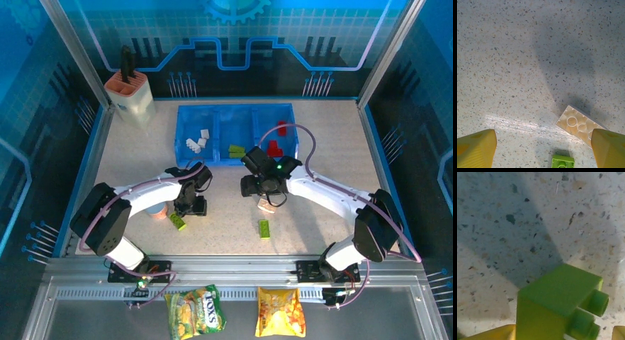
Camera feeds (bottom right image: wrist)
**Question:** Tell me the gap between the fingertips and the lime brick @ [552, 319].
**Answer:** ~0.028 m

